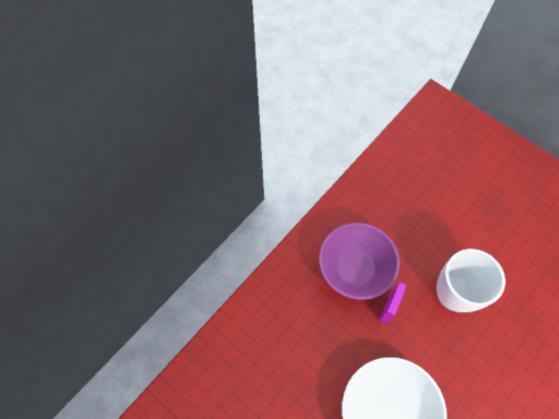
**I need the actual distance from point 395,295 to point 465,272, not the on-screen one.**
106 mm

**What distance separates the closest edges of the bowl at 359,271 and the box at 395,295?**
4 mm

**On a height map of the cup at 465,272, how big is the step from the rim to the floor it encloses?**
66 mm

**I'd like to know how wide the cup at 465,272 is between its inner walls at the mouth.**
57 mm

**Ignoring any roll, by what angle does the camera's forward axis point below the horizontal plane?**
66°

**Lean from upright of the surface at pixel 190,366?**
90°

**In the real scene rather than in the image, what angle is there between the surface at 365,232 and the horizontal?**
55°

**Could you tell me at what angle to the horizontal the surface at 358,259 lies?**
0°

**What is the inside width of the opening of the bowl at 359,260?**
87 mm

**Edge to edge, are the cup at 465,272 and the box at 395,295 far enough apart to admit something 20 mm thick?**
Yes

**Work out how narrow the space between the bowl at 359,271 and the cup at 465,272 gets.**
45 mm

